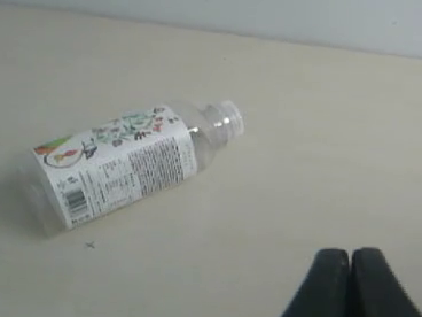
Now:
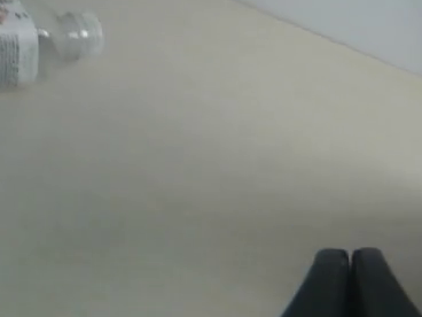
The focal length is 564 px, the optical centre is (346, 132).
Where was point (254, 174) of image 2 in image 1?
[401, 214]
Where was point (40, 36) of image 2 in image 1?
[192, 132]
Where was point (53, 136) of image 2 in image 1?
[220, 218]
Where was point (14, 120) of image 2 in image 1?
[187, 211]
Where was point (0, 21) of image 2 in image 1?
[158, 129]
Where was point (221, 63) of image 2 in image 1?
[348, 113]
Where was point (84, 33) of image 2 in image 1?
[226, 120]
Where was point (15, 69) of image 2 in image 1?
[179, 167]
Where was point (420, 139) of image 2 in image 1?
out of view
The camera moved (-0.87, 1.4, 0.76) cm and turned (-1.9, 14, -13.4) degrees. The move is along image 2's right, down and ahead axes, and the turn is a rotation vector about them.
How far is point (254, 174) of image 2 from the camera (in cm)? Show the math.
In image 1: (401, 214)
Lens distortion: small
With the camera's turn undone = (401, 214) rotated by (1.9, -14, 13.4) degrees = (245, 190)
Disparity in y = 190 - 174 = 16 px
Pixels from centre = 190 - 132 = 58 px
Depth = (focal length · move down - pixels from centre · move ahead) / disparity = (564 · 1.4 - 58 · 0.76) / 16 = (789.6 - 44.08) / 16 = 745.52 / 16 = 46.6 cm
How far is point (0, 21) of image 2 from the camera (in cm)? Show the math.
In image 1: (158, 129)
Lens distortion: small
With the camera's turn undone = (158, 129) rotated by (1.9, -14, 13.4) degrees = (-2, 42)
Disparity in y = 42 - 21 = 21 px
Pixels from centre = 42 - 132 = -90 px
Depth = (focal length · move down - pixels from centre · move ahead) / disparity = (564 · 1.4 - (-90) · 0.76) / 21 = (789.6 - (-68.4)) / 21 = 858 / 21 = 40.9 cm
